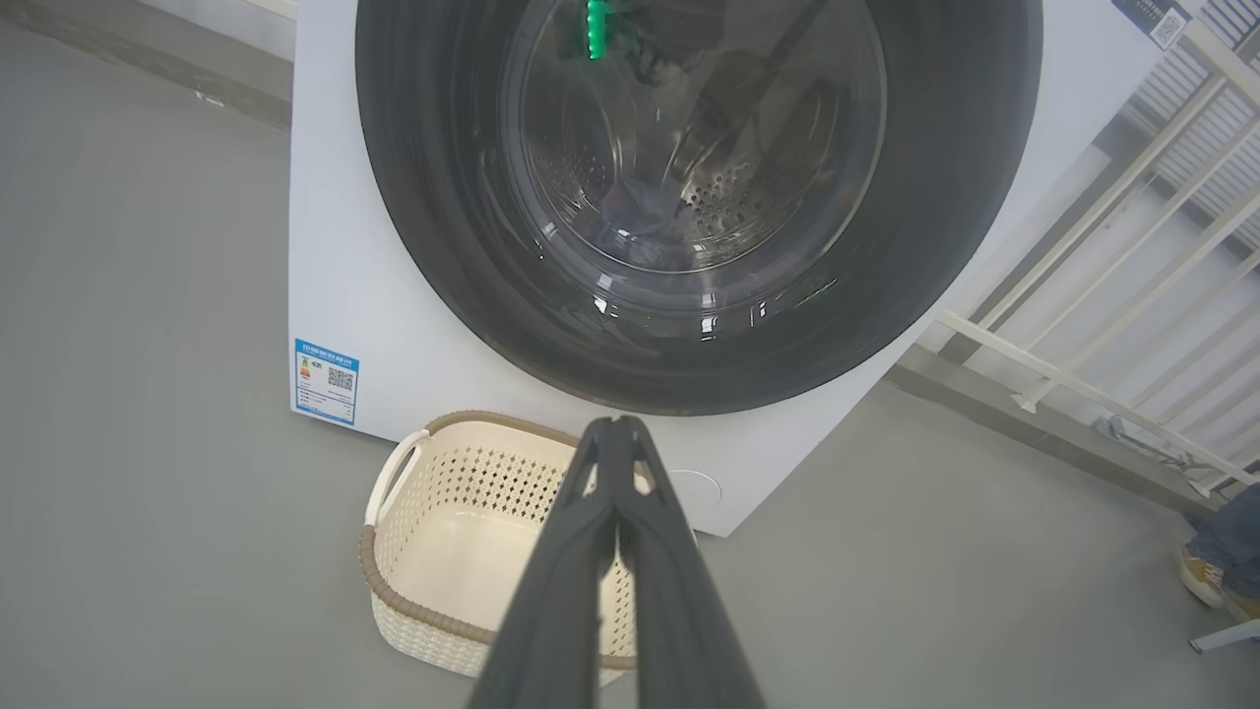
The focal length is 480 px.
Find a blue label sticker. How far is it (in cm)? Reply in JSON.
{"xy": [326, 370], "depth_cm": 51.4}
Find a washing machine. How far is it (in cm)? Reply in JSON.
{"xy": [650, 203], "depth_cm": 42.7}
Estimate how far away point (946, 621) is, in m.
0.726
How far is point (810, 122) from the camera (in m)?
0.378
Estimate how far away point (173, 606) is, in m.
0.371
